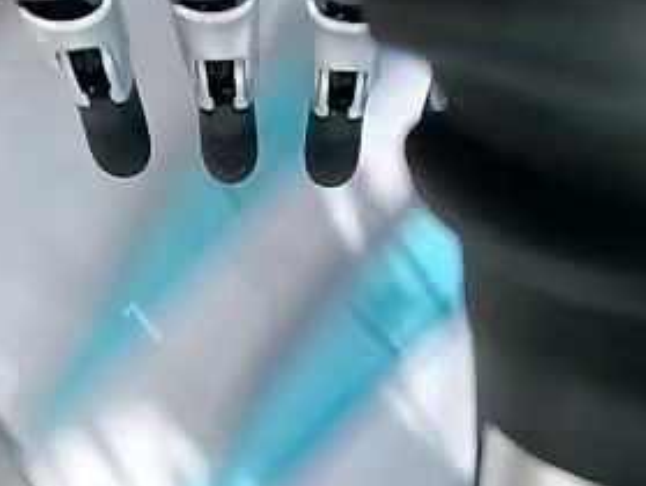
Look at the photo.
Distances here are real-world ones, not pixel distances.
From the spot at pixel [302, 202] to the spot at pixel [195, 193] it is 0.061 m.
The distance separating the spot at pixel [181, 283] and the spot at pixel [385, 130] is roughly 0.115 m.
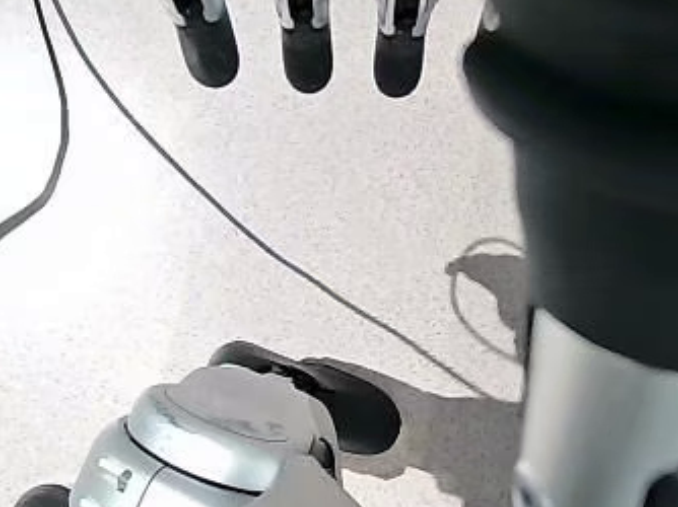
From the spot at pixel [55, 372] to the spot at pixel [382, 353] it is 0.326 m.
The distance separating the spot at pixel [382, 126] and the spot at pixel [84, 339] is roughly 0.376 m.
